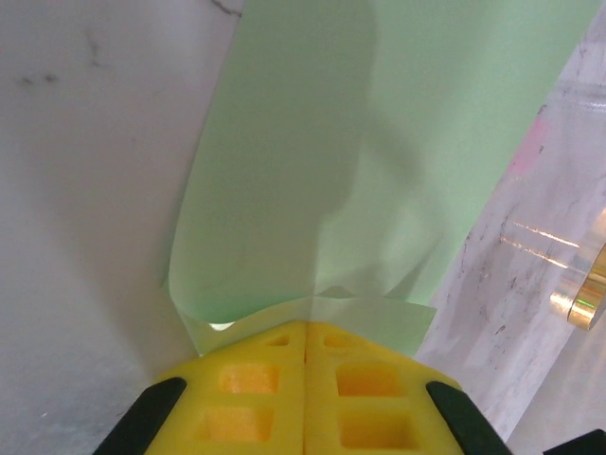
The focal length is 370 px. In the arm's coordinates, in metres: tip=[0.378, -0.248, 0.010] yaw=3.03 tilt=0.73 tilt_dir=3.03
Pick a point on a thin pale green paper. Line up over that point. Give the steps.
Thin pale green paper: pixel (366, 122)
Going straight down, the gripper lands at: (305, 341)
Error right in the picture ≈ 0.017 m
Error up in the picture ≈ 0.052 m
Picture right, in the arm's axes = (cos(yaw), sin(yaw)) = (cos(3.03), sin(3.03)) = (-0.994, 0.111)
Picture up, in the arm's axes = (-sin(yaw), cos(yaw)) = (-0.111, -0.994)
Move = error right * picture right + error up * picture up = 0.017 * (-0.994, 0.111) + 0.052 * (-0.111, -0.994) = (-0.023, -0.050) m
Target = tip + move = (0.378, -0.248) + (-0.023, -0.050) = (0.355, -0.298) m
Distance to move = sqrt((-0.023)^2 + (-0.050)^2) = 0.055 m
Lined up already (within 0.02 m)? 0.055 >= 0.02, so no
